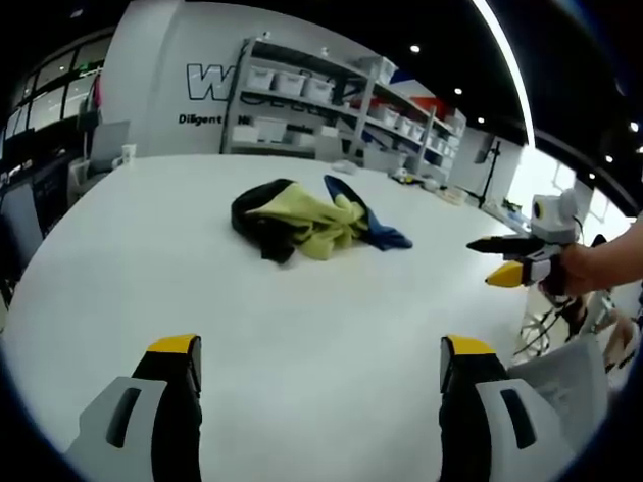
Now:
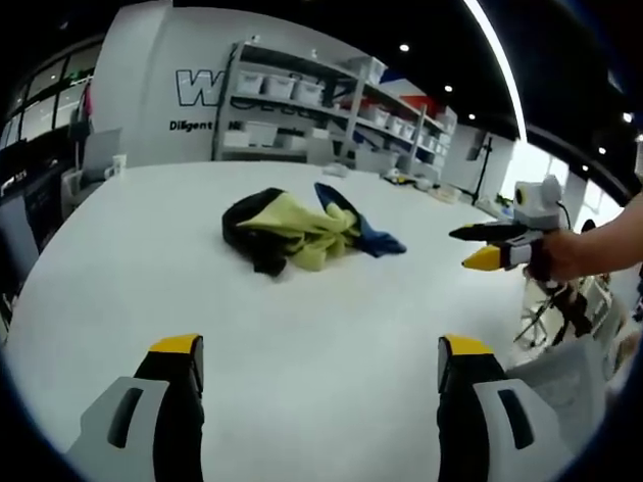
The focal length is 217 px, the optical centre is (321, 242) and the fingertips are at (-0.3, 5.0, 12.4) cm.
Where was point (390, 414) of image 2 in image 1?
[393, 408]
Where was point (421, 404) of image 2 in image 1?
[423, 403]
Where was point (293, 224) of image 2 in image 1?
[302, 212]
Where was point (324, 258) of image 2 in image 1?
[331, 249]
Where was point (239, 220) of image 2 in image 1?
[248, 208]
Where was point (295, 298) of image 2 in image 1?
[301, 288]
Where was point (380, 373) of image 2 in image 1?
[384, 366]
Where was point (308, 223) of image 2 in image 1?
[316, 212]
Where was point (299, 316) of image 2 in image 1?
[305, 303]
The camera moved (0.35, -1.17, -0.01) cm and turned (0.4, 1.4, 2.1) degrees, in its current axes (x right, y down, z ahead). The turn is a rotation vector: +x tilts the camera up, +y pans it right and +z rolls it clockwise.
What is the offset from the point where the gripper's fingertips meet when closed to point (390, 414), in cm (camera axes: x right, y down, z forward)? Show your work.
Match in image 1: (393, 408)
Lens distortion: too large to triangulate
Estimated depth ≈ 14.2 cm
Right of the camera ≈ 6.2 cm
Down from the camera ≈ 15.4 cm
From the fingertips = (right, down, depth) − fingertips = (6.2, 15.4, 14.2) − (-0.3, 5.0, 12.4) = (6.5, 10.4, 1.8) cm
If I closed now, would that point be between the fingertips? no
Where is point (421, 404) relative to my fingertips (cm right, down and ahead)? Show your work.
Match in image 1: (423, 403)
Lens distortion: too large to triangulate
Estimated depth ≈ 15.0 cm
Right of the camera ≈ 9.7 cm
Down from the camera ≈ 15.8 cm
From the fingertips = (right, down, depth) − fingertips = (9.7, 15.8, 15.0) − (-0.3, 5.0, 12.4) = (10.0, 10.8, 2.6) cm
If I closed now, would that point be between the fingertips? no
